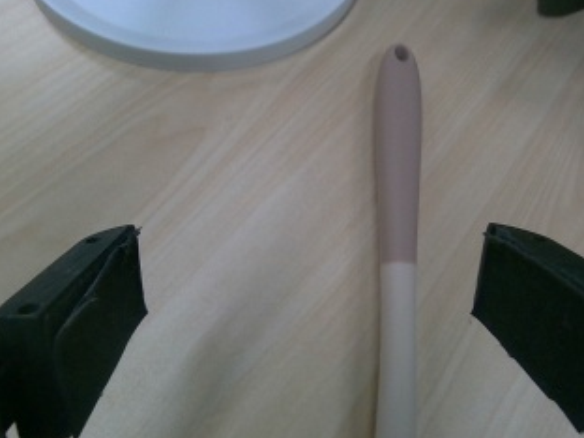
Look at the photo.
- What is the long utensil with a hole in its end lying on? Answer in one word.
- Table
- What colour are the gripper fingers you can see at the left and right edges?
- Black
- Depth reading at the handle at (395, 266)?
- Its depth is about 18 cm.
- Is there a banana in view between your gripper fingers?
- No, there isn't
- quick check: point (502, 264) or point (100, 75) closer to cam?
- Point (502, 264) sits closer.
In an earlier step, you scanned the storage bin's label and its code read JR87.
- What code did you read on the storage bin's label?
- JR87
